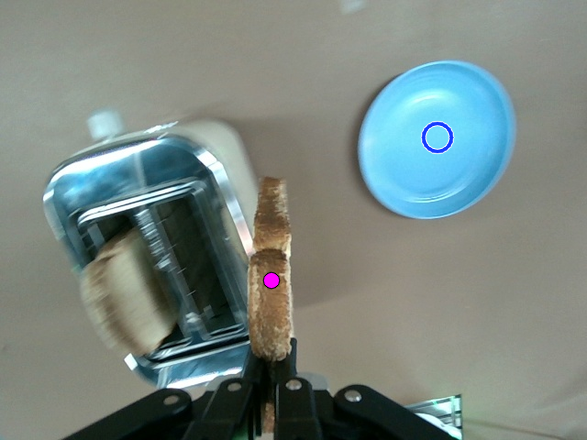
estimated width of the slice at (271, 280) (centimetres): 1.7
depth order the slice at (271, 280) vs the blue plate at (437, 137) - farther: blue plate
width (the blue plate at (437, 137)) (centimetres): 20.5
